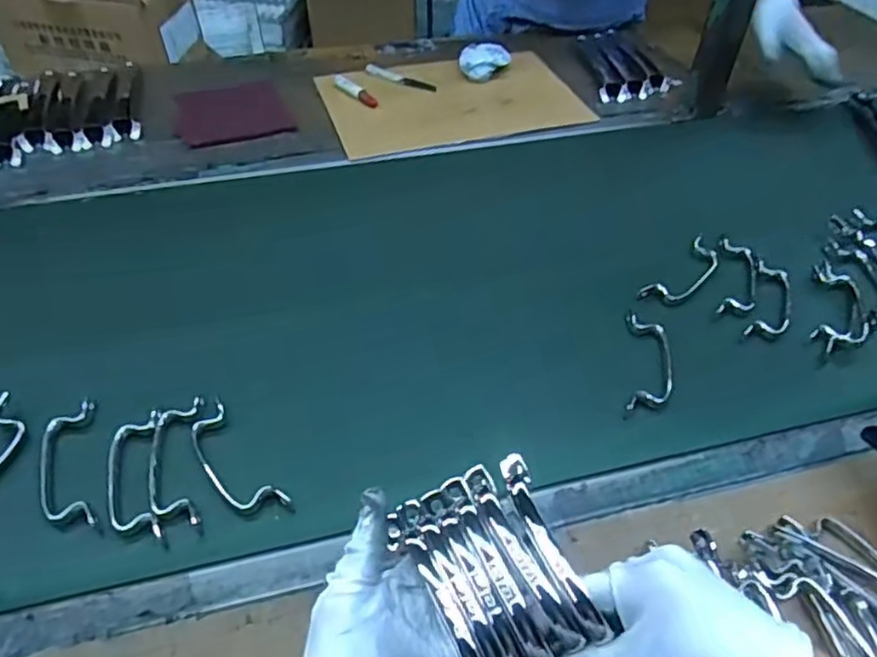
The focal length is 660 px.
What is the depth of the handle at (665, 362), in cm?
62.3
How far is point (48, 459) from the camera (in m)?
0.52
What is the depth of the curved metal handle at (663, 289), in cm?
71.1
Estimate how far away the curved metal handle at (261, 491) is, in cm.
53.2
